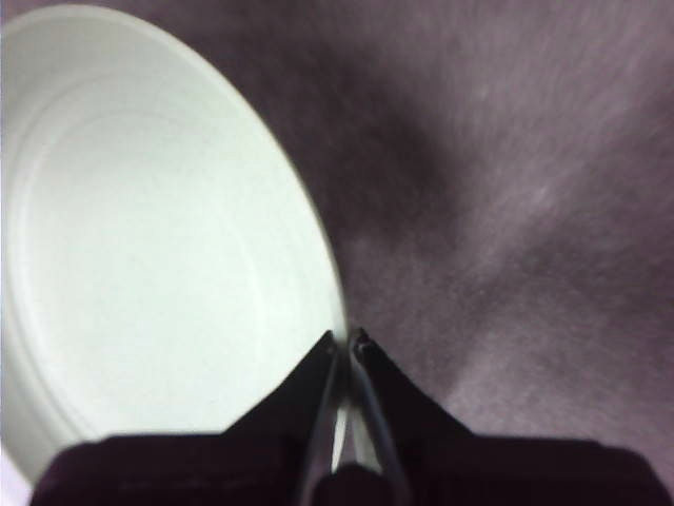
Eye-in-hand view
point (x=571, y=425) distance to camera	16.1 centimetres
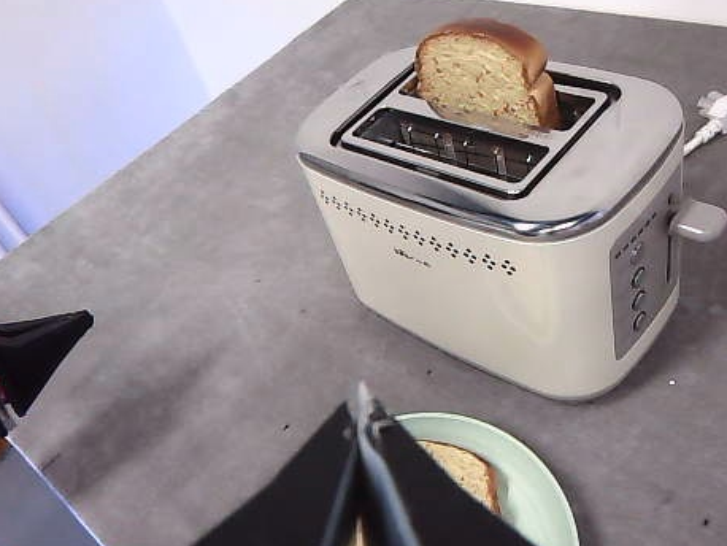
point (x=297, y=289) distance to camera	68.0 centimetres
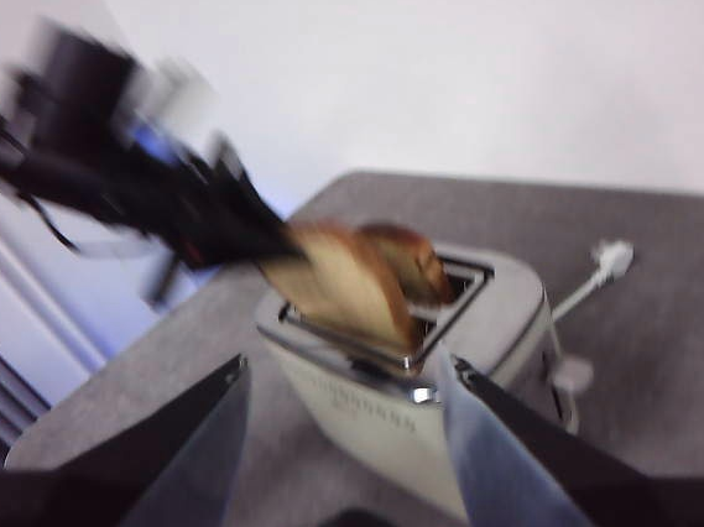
point (x=494, y=332) distance to camera	38.6 centimetres
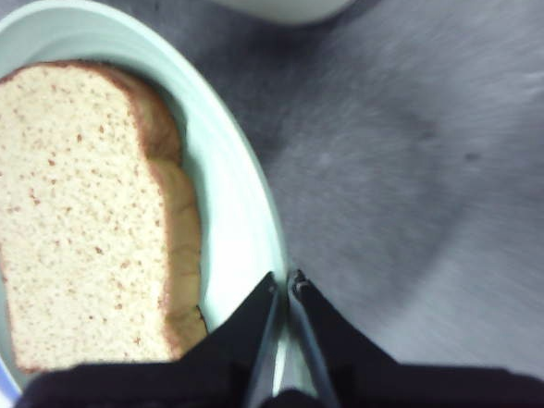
the bread @ (x=75, y=214) distance to camera	18.4 centimetres
